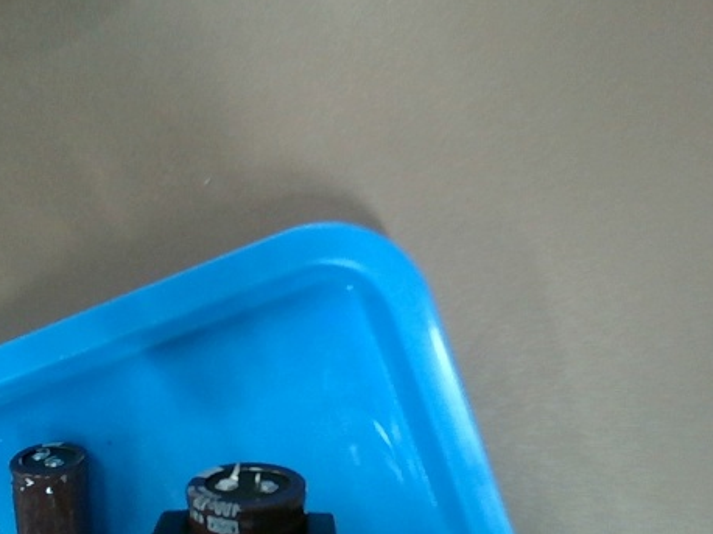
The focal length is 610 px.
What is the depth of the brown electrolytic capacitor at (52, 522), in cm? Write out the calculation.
Actual size ≈ 2.7 cm
Edges: (17, 526), (87, 519)
Size in the image = √((87 − 17)² + (526 − 519)²) = 70 px
Depth = focal length × actual size ÷ size in the image = 610 × 2.7 ÷ 70 = 23.5 cm
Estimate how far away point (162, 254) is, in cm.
23.6
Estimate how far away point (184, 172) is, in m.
0.23
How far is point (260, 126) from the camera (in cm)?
22.0
